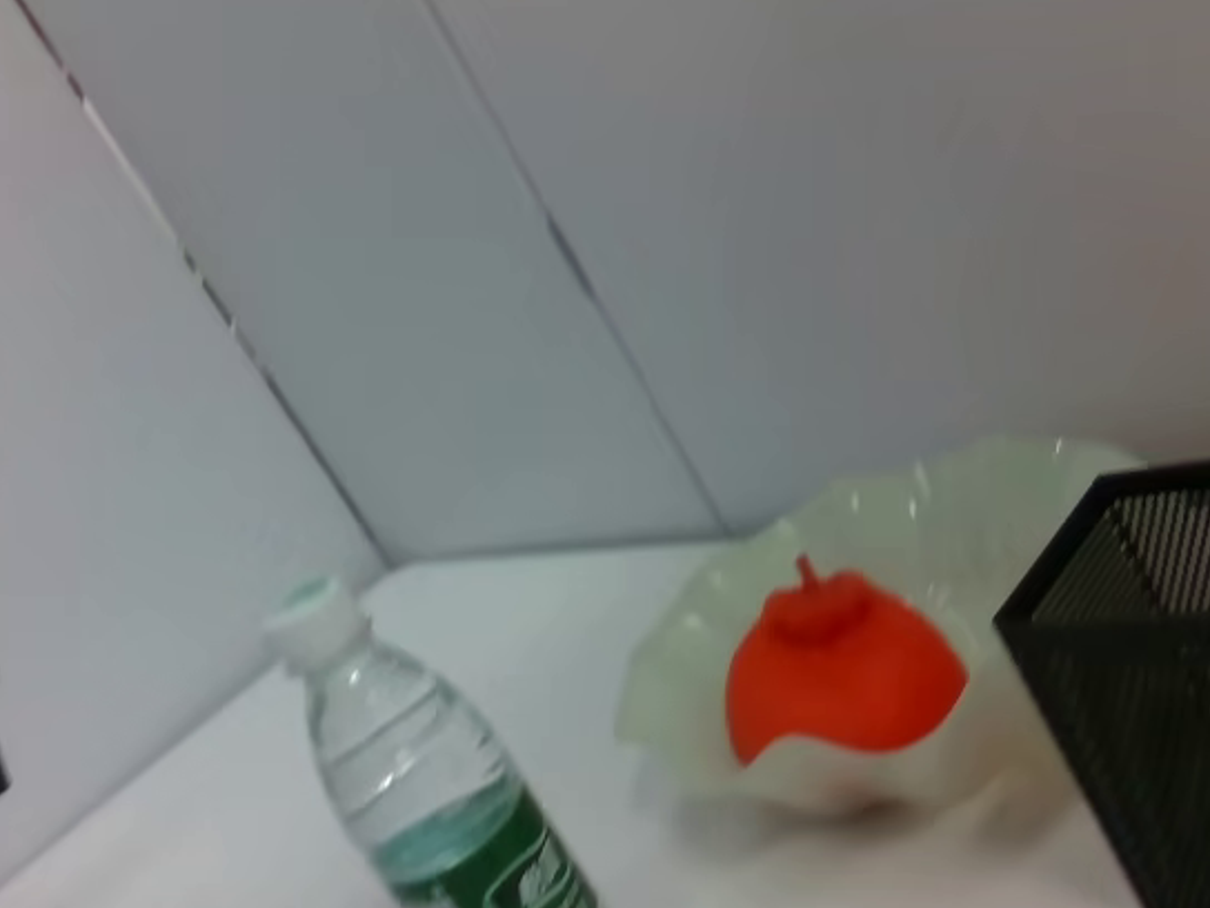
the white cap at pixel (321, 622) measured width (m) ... 0.030
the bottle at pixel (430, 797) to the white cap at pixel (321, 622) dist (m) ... 0.068
